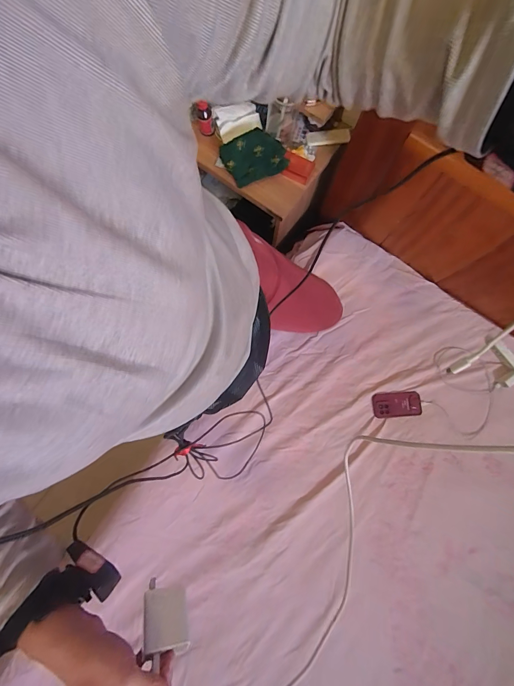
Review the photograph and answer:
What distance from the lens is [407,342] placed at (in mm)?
1049

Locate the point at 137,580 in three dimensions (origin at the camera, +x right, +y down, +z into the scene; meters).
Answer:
(-0.330, 0.654, 0.865)

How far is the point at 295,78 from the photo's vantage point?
0.25 m

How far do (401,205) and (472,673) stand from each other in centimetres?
132.0

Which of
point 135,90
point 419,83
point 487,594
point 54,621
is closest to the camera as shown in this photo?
point 135,90

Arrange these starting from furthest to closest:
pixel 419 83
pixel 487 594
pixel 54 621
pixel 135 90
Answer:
pixel 487 594, pixel 54 621, pixel 419 83, pixel 135 90

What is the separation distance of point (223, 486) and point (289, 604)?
356mm

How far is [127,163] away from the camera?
0.544ft

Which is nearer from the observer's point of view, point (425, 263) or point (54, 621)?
point (54, 621)

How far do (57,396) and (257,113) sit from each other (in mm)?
1007

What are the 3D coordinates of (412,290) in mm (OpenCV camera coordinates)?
(530, -179, 1069)

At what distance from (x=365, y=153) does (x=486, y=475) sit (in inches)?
39.86

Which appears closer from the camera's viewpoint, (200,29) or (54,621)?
(200,29)

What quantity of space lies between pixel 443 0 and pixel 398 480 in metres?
1.05

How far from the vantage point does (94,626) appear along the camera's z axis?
323 millimetres

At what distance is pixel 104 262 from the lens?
16.6cm

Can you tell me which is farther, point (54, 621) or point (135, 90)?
point (54, 621)

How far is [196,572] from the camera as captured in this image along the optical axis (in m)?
0.92

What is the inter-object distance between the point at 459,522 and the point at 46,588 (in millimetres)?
1063

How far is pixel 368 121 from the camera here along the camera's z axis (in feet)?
2.61

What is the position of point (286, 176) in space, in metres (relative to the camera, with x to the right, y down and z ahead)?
(0.085, -0.483, 0.913)

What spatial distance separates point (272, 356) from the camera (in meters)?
1.04

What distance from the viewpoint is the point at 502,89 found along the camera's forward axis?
17.2 centimetres
